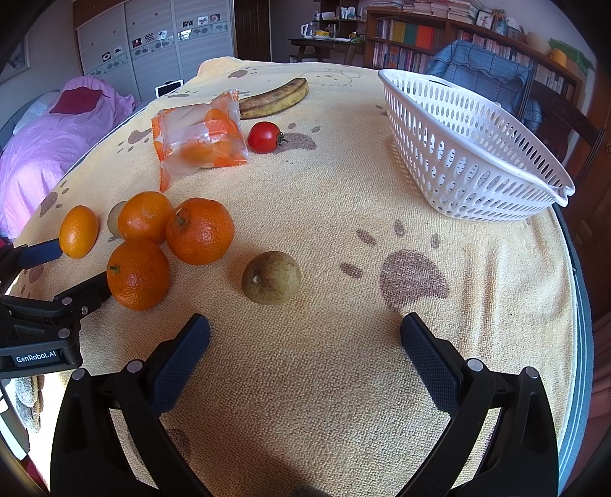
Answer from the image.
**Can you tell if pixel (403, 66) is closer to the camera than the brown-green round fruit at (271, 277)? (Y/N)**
N

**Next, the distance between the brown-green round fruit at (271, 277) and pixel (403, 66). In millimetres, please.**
1874 millimetres

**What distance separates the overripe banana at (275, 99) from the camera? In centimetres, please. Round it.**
22 centimetres

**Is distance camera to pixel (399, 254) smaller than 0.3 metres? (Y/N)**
Y

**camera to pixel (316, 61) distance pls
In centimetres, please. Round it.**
228 centimetres

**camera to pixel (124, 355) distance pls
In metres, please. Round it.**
0.09 metres

